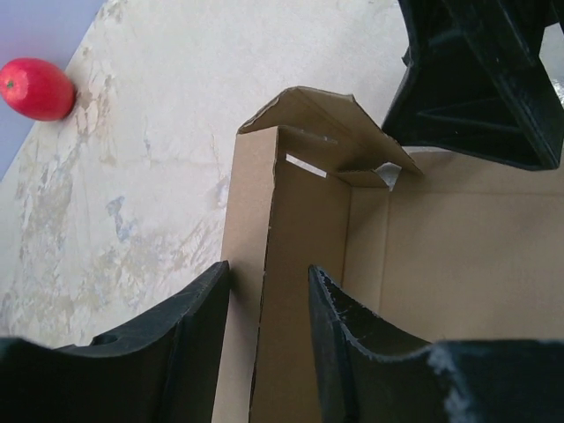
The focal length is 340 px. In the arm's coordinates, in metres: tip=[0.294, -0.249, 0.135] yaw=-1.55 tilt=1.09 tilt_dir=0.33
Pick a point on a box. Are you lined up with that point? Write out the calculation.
Box: pixel (453, 253)
Going straight down, the gripper lands at: (268, 271)
Error right in the picture ≈ 0.065 m
Error up in the picture ≈ 0.012 m
Picture right, in the arm's axes = (cos(yaw), sin(yaw)) = (cos(-1.55), sin(-1.55)) = (0.021, -1.000)
Picture up, in the arm's axes = (-sin(yaw), cos(yaw)) = (1.000, 0.021)
Move = error right × picture right + error up × picture up = 0.065 × (0.021, -1.000) + 0.012 × (1.000, 0.021) = (0.013, -0.065) m
Goal = tip + move = (0.294, -0.249) + (0.013, -0.065) = (0.307, -0.314) m
Length of the move = √(0.013² + (-0.065)²) = 0.066 m
Lined up (within 0.02 m)? 0.066 ≥ 0.02, so no
